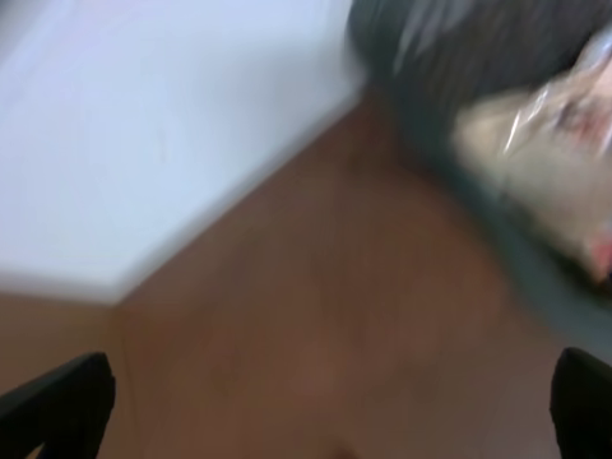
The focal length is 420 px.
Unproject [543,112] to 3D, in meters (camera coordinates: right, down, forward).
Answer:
(0.248, -0.122, 0.429)

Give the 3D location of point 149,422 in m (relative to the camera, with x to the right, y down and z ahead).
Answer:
(-0.255, 0.315, 0.671)

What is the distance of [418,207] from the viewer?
1.695 ft

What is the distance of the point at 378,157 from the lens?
56.3 cm

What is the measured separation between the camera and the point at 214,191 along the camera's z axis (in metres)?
0.70

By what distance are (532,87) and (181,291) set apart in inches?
22.95

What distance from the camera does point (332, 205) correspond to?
1.915ft

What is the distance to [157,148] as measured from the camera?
0.57 metres

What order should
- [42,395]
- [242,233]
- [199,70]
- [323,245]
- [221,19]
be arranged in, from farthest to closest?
[242,233], [323,245], [199,70], [221,19], [42,395]

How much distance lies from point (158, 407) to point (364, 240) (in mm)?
436

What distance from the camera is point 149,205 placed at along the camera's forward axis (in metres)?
0.67

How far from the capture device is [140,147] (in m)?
0.56

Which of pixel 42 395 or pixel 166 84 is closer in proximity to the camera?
pixel 42 395

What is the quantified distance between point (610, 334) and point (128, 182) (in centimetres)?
61.4

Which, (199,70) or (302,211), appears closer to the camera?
(199,70)

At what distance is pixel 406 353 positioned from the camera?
484 millimetres

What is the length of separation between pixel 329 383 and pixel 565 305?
283mm

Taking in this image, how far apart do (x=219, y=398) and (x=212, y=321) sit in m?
0.11

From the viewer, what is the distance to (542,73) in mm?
441

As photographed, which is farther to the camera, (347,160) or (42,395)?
(347,160)

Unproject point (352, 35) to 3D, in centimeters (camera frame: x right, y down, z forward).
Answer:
(5.9, -24.9, 52.7)

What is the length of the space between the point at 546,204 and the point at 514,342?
145mm

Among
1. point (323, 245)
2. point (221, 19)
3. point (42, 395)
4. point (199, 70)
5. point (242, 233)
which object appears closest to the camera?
point (42, 395)
